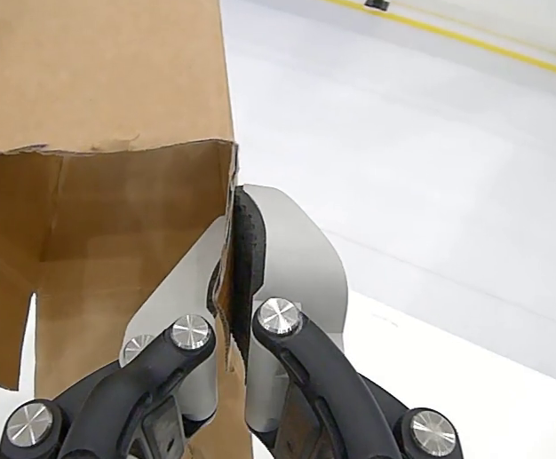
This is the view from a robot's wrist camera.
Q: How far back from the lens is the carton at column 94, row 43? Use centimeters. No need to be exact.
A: 12
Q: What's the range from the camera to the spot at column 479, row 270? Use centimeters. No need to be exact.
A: 143
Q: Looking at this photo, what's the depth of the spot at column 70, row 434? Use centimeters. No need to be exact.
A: 7
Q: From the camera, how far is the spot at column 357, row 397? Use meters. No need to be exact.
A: 0.07
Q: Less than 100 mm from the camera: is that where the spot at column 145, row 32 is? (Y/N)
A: N
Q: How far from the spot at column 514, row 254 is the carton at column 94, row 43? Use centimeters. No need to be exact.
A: 162
